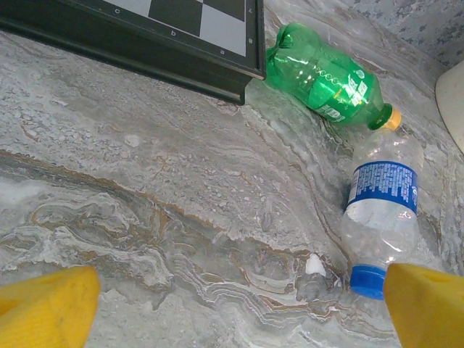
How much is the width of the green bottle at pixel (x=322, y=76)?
about 0.059 meters
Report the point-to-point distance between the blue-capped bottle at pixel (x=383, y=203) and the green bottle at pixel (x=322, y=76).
about 0.124 meters
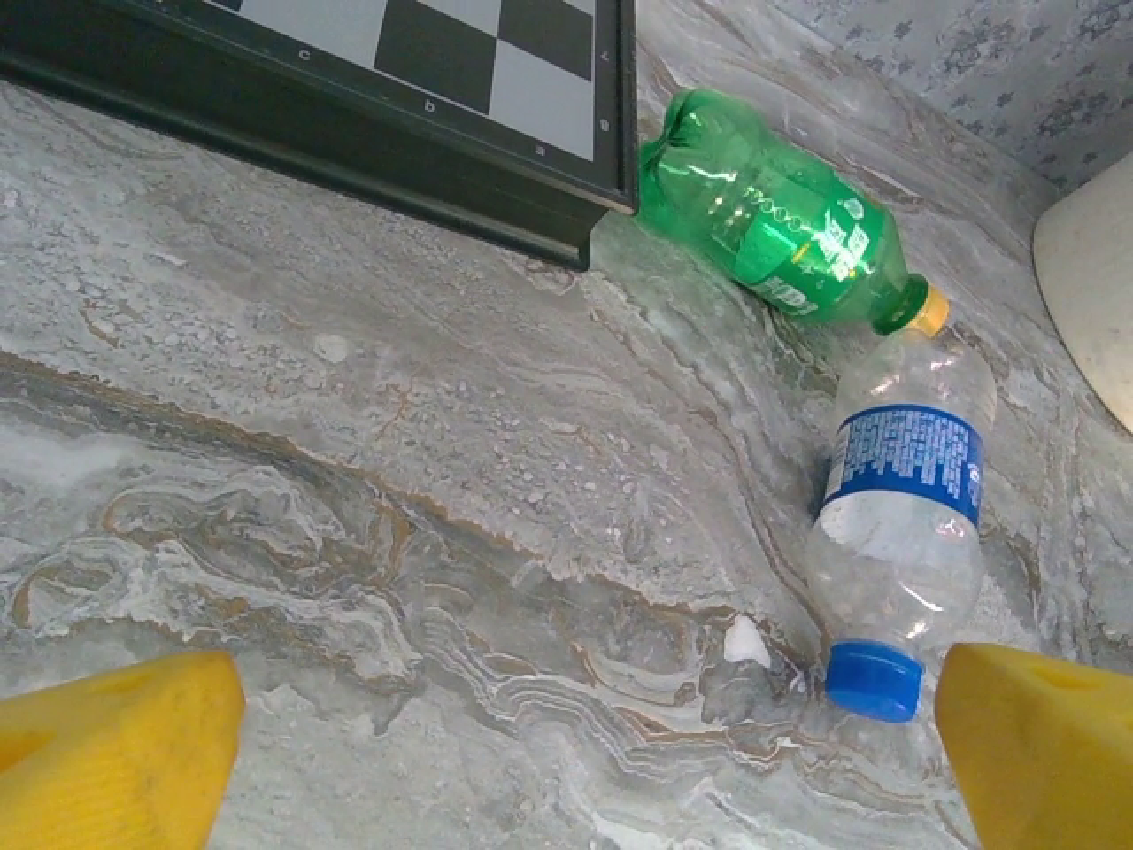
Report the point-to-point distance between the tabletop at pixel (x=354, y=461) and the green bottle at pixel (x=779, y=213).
about 0.189 meters
